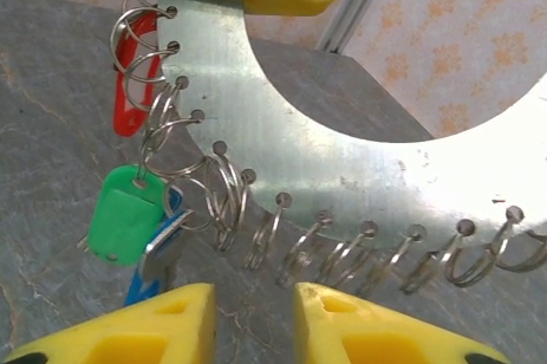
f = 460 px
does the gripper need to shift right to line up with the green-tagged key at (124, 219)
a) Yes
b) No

b

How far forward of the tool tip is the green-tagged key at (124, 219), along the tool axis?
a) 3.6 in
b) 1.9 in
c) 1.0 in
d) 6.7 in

b

